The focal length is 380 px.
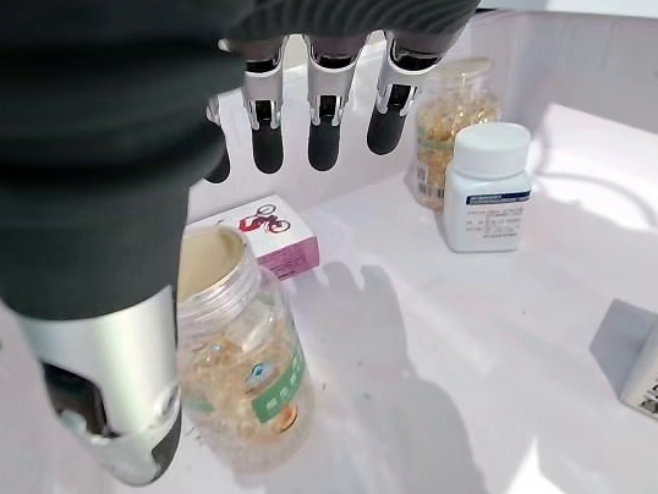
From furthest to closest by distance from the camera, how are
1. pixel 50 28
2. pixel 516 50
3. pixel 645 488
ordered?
1. pixel 516 50
2. pixel 645 488
3. pixel 50 28

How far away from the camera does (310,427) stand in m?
0.168

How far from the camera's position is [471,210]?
229 mm

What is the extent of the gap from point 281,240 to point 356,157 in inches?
4.19

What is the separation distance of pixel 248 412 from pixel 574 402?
13.4cm

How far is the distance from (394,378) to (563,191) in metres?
0.188

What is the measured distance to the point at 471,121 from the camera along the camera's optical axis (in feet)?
0.804

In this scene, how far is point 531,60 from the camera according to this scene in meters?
0.295

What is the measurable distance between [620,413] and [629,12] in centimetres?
19.2

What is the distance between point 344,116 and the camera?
285 mm

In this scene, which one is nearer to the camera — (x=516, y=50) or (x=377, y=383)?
(x=377, y=383)

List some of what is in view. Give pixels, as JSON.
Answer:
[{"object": "clear capsule jar", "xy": [242, 372]}]

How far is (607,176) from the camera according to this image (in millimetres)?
270

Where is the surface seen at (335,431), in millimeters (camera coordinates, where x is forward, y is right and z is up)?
(167, 3, -82)

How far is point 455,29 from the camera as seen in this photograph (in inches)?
3.41

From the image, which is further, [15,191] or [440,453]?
[440,453]

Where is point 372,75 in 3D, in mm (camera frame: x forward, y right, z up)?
(280, 31, 126)

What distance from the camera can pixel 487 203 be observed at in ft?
0.736
